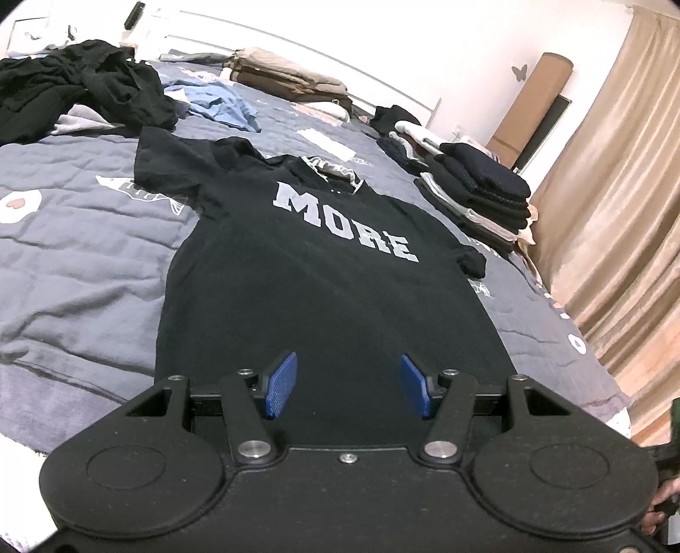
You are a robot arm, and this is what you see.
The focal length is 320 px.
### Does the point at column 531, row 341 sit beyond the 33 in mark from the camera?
no

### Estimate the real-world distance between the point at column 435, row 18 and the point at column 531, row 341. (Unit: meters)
2.009

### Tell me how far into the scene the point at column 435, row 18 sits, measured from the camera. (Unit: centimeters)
144.4

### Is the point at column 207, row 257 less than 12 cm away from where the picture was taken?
no

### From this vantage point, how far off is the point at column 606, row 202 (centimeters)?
120.1

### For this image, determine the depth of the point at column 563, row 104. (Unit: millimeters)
1541

